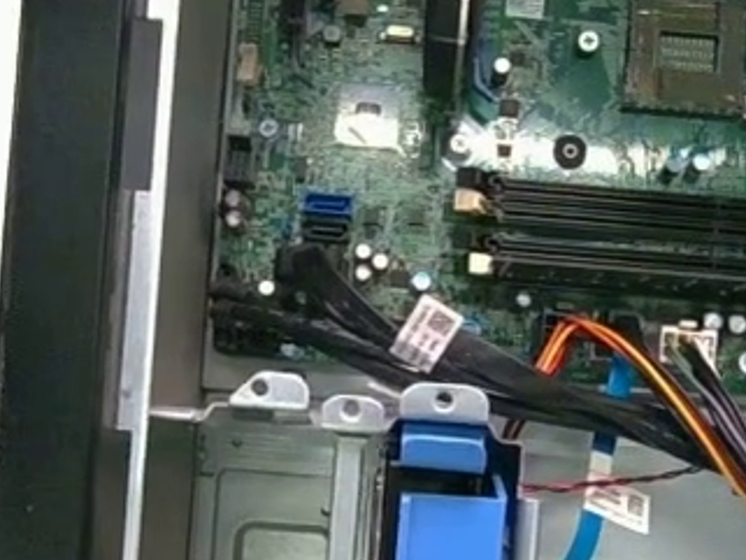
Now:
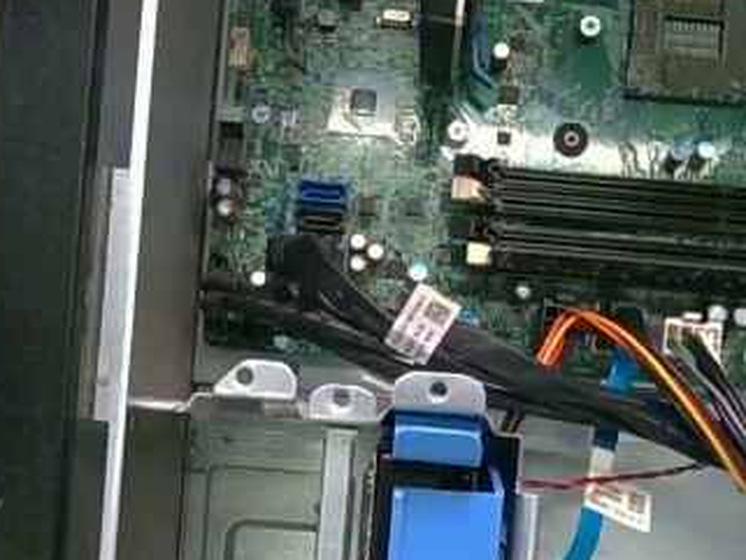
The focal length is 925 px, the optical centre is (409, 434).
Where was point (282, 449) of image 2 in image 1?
[289, 453]
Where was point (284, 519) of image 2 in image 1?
[292, 521]
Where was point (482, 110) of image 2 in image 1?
[483, 123]
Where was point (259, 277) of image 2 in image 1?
[266, 286]
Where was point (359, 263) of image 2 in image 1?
[363, 273]
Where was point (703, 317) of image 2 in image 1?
[698, 324]
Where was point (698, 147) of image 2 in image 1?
[693, 159]
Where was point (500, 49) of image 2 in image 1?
[501, 64]
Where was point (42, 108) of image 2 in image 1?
[69, 134]
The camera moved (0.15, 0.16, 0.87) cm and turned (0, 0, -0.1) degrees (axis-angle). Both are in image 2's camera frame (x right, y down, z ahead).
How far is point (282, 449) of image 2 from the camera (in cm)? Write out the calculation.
Match in image 1: (289, 453)
Lens distortion: small
Corrected for the turn = (289, 453) rotated by (0, 0, 0.1) degrees = (289, 453)
Disparity in x = 289 − 282 = 7 px, too small to triangulate
Estimated depth ≈ 32.9 cm
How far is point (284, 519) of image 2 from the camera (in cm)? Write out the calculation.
Match in image 1: (292, 521)
Lens distortion: small
Corrected for the turn = (292, 521) rotated by (0, 0, 0.1) degrees = (292, 521)
Disparity in x = 292 − 284 = 8 px, too small to triangulate
Estimated depth ≈ 32.9 cm
